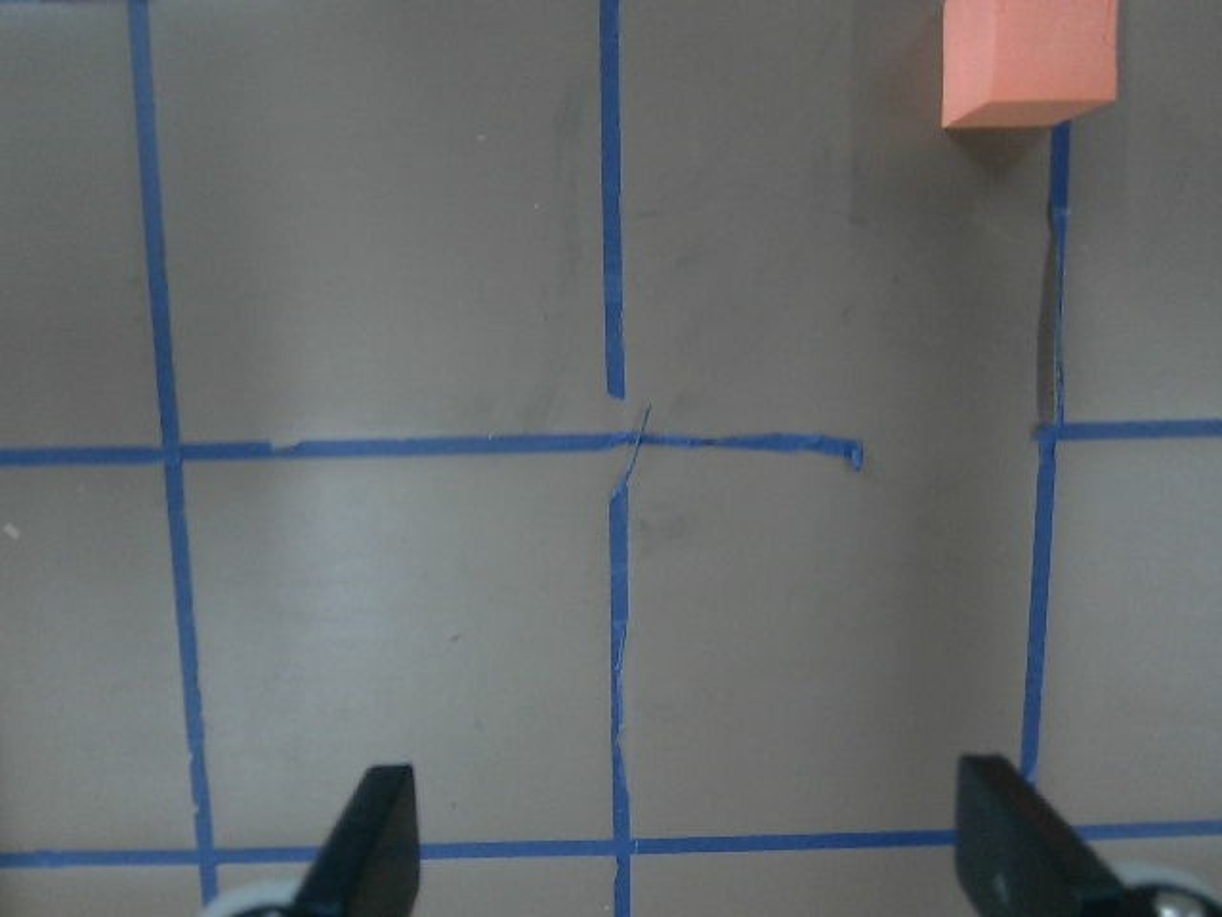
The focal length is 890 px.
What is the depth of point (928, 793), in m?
0.520
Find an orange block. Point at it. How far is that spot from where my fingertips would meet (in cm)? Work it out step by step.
Where the fingertips would meet: pixel (681, 780), depth ≈ 16.0 cm
Orange block: pixel (1024, 62), depth ≈ 40.5 cm
Ahead = object depth - fingertip depth = 40.5 - 16.0 = 24.5 cm
Right of the fingertips ≈ 17.6 cm
Down from the fingertips ≈ -24.1 cm
Total distance = √(ahead² + right² + down²) = √(24.5² + 17.6² + (-24.1)²) = 38.6 cm
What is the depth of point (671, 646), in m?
0.505
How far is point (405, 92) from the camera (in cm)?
45.9
